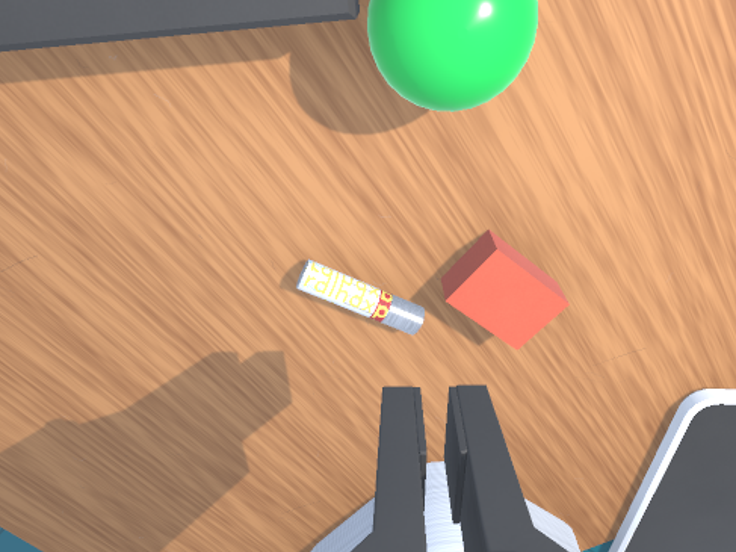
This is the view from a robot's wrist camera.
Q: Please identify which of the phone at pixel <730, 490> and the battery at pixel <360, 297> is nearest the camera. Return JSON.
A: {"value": "battery"}
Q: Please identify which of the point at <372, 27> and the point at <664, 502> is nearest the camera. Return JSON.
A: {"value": "point at <372, 27>"}
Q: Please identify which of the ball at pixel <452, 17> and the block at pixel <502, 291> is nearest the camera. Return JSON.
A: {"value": "ball"}
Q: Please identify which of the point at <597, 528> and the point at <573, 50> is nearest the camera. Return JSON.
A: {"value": "point at <573, 50>"}
